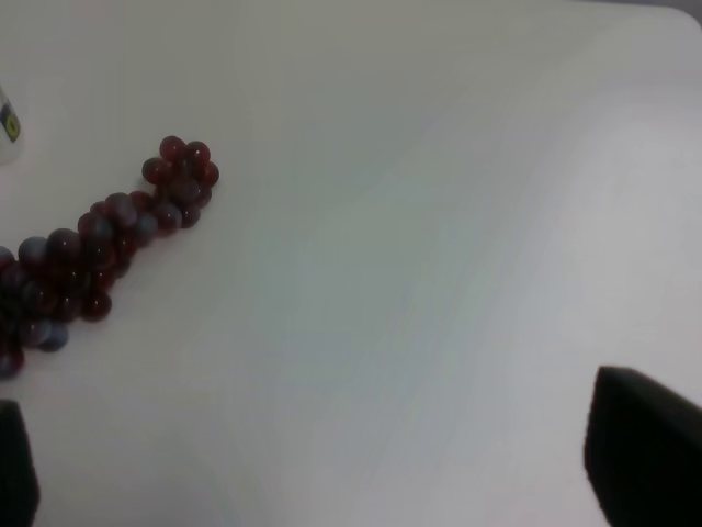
Comparing the point at column 301, row 429 with the point at column 314, row 240, the nearer to the camera is the point at column 301, row 429.
Looking through the camera, the point at column 355, row 129 is about 54 centimetres away.
The estimated depth of the point at column 97, row 199 from the camera is 48 centimetres.
Between the point at column 59, row 29 and the point at column 98, row 314, the distance is 31 centimetres.
